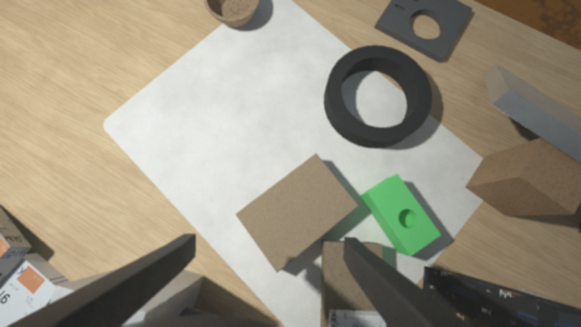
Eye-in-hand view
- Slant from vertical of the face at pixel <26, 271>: 90°
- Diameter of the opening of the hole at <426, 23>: 1.6 in
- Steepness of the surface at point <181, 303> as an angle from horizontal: 90°
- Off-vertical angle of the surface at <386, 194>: 90°
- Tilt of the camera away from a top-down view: 13°
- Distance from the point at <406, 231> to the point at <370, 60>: 6.8 in
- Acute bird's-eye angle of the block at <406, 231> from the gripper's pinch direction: 57°
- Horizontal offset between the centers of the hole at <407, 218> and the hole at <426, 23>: 8.8 in
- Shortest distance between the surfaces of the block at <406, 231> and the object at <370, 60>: 1.2 in
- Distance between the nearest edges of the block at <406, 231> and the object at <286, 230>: 0.5 in
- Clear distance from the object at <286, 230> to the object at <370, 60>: 1.5 in
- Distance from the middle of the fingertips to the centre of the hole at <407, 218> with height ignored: 4.6 in
